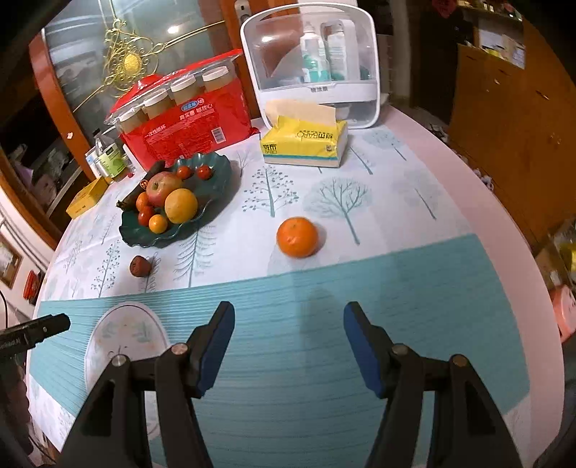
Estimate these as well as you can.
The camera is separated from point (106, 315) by 24.3 cm.
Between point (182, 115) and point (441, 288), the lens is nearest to point (441, 288).
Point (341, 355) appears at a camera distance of 17.7 cm.
